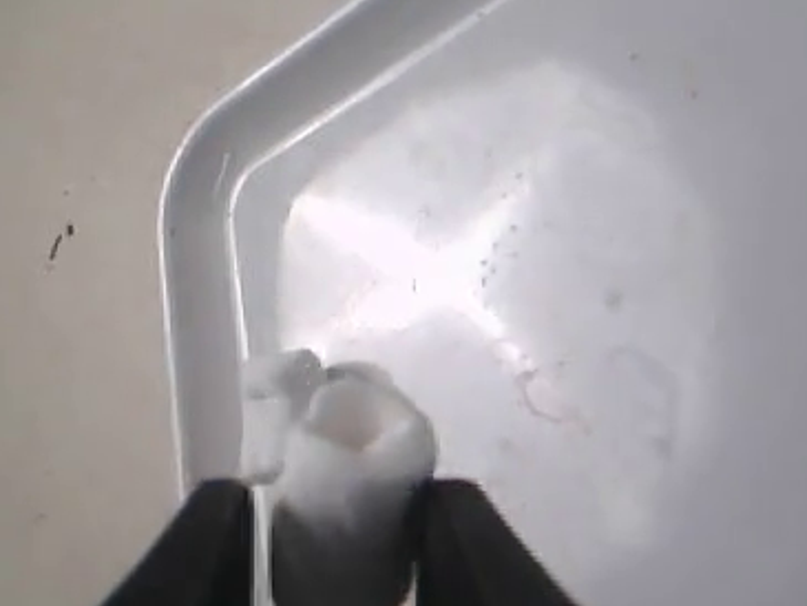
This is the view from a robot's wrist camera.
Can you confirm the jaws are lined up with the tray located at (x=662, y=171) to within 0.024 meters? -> No.
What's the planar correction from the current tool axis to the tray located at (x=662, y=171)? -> Right by 0.055 meters and up by 0.023 meters.
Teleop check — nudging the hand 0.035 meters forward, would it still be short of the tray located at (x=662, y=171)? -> Yes.
